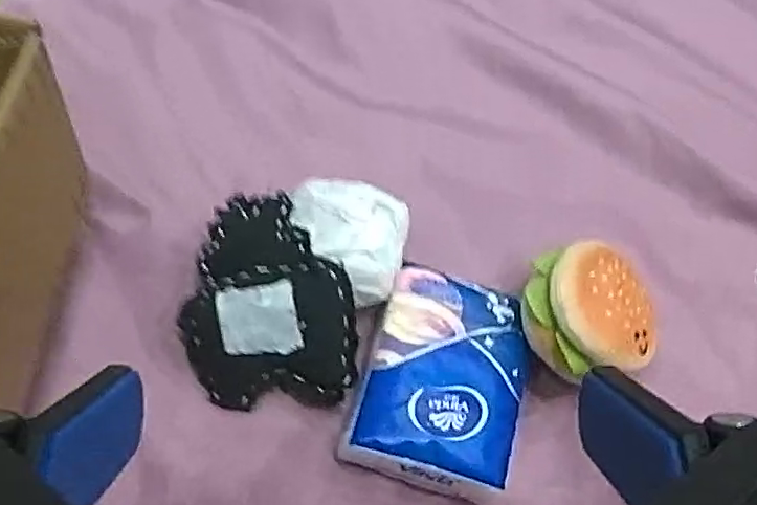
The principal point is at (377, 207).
What is the 3D position of the blue tissue pack relative to the camera, given as x, y, z in millimeters with axes x right, y down, z forward? -> (23, 64, 235)
In millimeters, what is the displacement from the camera's optical center to the burger plush? Use the axes x right, y down, z forward. -> (74, 38, 239)
Where in 3D space is the white wad, relative to the camera? Use the camera axes x right, y down, z forward and give the answer in millimeters. -> (-1, 12, 257)
